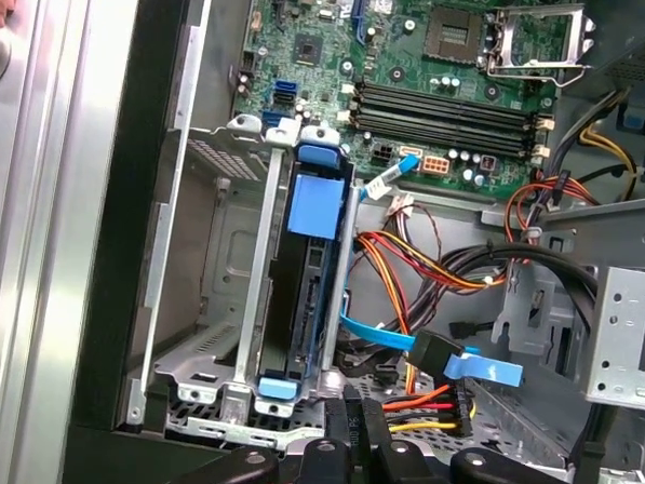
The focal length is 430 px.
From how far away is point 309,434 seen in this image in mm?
180

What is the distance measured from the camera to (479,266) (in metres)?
0.302

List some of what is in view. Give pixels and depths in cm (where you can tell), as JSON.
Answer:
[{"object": "disk", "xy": [310, 269], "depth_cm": 19.7}, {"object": "blue cable", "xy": [456, 362]}]

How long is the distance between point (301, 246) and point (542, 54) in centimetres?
27.6

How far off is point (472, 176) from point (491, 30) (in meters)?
0.117

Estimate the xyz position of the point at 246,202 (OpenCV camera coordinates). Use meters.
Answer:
(-0.062, -0.032, 0.352)

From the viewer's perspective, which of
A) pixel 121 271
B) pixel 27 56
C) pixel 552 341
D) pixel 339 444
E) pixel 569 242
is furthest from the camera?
pixel 27 56

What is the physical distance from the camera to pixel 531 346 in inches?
11.43

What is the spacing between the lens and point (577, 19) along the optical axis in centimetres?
31.4

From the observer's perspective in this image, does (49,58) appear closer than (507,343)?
No

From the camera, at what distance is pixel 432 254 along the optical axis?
0.347m

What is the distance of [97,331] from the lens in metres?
0.176

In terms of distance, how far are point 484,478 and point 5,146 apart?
42.0cm

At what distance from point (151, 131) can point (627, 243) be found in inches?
9.64

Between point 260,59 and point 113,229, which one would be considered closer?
point 113,229

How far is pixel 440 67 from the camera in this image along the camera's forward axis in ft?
1.111

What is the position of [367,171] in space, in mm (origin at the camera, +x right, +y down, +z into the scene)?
(36, -55, 337)

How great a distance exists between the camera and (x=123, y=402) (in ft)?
0.589
